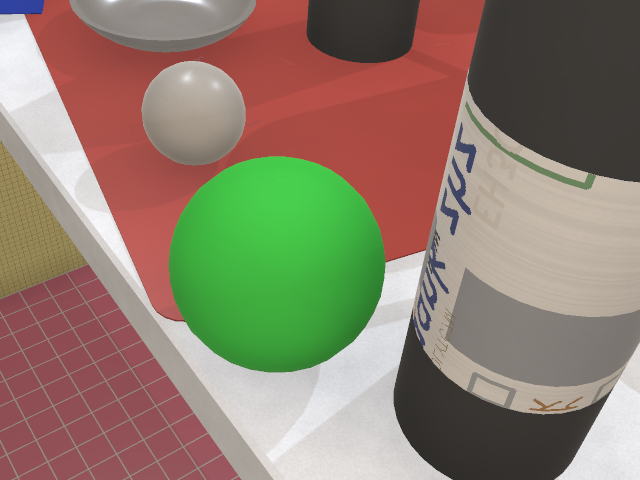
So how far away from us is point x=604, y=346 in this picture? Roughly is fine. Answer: 17cm.
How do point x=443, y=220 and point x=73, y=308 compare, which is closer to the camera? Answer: Point x=443, y=220.
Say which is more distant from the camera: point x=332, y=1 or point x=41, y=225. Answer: Point x=41, y=225.
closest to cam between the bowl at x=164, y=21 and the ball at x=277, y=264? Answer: The ball.
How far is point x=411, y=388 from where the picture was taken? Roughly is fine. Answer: 22cm.
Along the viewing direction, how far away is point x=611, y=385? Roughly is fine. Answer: 19cm.
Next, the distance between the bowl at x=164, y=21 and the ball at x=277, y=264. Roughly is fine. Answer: 25cm.
